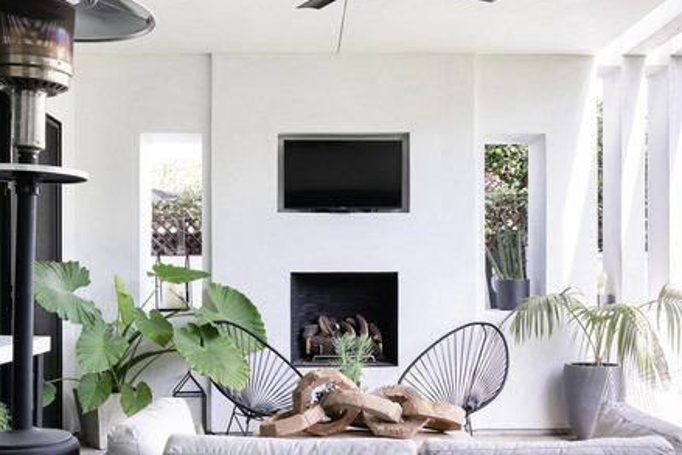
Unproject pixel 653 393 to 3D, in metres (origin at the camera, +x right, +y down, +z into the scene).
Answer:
(2.32, 1.25, 6.33)

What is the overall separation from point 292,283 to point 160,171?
618 cm

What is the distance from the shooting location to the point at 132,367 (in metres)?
5.79

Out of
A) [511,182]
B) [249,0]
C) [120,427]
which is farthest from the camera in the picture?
[511,182]

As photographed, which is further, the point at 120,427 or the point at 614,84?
the point at 614,84

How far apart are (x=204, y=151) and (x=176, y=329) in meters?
1.57

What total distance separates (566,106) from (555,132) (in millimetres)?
218

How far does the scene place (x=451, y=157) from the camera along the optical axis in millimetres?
6360

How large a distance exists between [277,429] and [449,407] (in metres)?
0.89

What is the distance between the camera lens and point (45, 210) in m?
5.69

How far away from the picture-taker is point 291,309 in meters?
6.27

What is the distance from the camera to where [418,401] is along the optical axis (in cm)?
361

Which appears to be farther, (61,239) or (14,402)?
(61,239)

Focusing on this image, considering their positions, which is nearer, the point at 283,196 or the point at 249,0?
the point at 249,0

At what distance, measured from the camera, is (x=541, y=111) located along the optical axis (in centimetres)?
657

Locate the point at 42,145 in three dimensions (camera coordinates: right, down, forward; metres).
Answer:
(-0.93, -0.26, 2.51)

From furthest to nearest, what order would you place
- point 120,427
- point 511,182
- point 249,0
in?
1. point 511,182
2. point 249,0
3. point 120,427

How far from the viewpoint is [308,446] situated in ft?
7.45

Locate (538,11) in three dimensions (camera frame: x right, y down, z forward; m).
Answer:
(1.24, -1.37, 5.52)

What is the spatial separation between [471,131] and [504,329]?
152 centimetres

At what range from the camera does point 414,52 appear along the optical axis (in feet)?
20.8

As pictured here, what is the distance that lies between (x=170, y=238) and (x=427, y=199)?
2.14m

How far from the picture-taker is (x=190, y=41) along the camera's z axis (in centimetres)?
593
